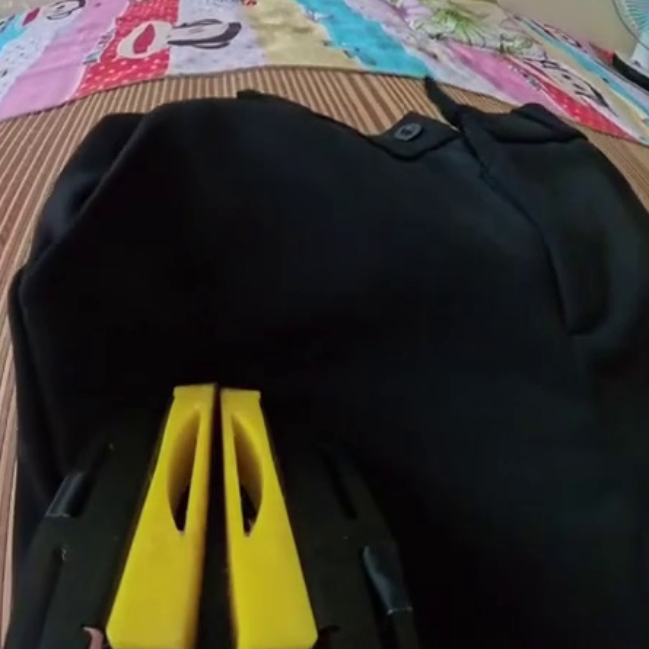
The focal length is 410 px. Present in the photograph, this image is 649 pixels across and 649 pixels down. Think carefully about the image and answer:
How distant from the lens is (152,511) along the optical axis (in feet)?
0.234

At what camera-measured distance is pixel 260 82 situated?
1.254ft

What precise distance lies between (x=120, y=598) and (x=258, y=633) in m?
0.025

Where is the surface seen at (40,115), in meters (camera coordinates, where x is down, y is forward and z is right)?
(-0.231, 0.333, -0.273)

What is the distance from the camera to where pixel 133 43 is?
47.2 cm

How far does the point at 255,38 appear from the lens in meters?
0.481

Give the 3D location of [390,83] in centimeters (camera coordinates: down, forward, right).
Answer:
(-26.2, 42.2, 8.2)

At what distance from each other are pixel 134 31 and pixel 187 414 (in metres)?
0.681

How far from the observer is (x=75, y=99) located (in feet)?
1.160

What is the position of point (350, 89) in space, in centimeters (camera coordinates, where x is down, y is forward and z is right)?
(-23.7, 39.2, 3.7)

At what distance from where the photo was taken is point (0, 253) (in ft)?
0.693

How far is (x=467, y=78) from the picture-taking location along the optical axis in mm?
514

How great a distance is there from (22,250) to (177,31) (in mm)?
479

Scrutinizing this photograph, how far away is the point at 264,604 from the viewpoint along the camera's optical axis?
5.9cm

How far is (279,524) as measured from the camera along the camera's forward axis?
76 millimetres
